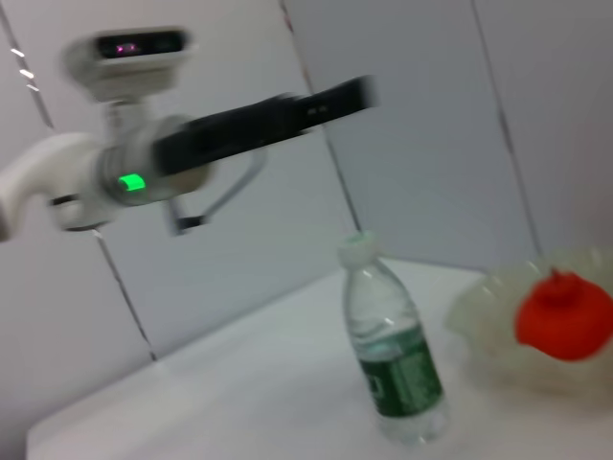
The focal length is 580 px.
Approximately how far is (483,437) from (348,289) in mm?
155

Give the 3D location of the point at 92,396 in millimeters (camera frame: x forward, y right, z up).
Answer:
(856, -322, -241)

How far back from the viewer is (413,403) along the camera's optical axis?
18.23 inches

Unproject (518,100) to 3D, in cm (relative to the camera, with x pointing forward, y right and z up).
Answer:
(61.5, 21.6, 13.8)

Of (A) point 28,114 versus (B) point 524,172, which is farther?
(A) point 28,114

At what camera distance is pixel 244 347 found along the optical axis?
82.9 cm

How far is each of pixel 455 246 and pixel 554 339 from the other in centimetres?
32.9

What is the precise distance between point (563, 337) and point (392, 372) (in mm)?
153

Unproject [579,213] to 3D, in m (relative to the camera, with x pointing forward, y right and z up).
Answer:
(0.609, 0.278, 0.019)

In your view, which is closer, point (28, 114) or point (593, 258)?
point (593, 258)

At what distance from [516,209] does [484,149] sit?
3.17 inches

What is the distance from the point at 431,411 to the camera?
1.539 feet

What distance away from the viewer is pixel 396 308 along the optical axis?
0.455 metres

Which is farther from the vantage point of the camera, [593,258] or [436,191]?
[436,191]

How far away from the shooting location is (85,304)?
0.870 metres

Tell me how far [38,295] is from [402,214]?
0.549m

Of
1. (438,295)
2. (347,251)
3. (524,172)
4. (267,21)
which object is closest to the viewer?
(347,251)

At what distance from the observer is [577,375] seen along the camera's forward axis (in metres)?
0.451

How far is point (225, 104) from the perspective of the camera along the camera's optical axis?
0.928 meters

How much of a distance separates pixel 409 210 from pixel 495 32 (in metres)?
0.325

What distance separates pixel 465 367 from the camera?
568mm

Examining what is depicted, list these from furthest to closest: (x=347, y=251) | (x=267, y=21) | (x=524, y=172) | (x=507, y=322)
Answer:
(x=267, y=21), (x=524, y=172), (x=507, y=322), (x=347, y=251)

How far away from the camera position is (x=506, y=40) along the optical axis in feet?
1.955
